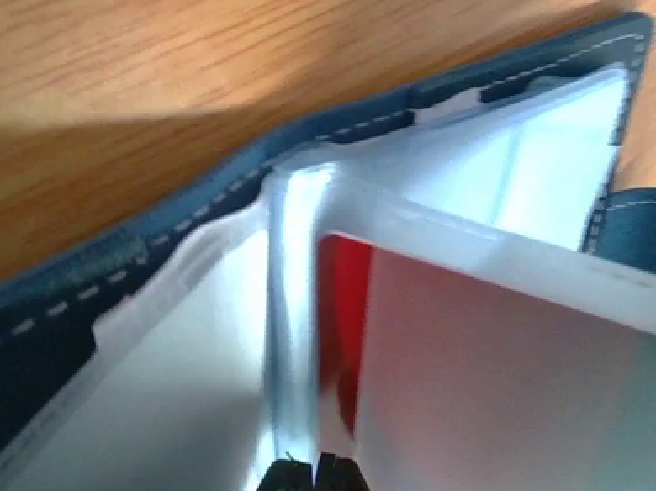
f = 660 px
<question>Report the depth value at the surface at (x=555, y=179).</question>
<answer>0.110 m from the camera.</answer>
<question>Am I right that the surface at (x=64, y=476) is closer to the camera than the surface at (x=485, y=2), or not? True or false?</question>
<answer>True</answer>
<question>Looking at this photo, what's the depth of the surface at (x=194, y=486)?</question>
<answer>Roughly 0.082 m.</answer>
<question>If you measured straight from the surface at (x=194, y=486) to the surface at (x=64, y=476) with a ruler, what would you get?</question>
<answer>It's about 0.019 m.</answer>
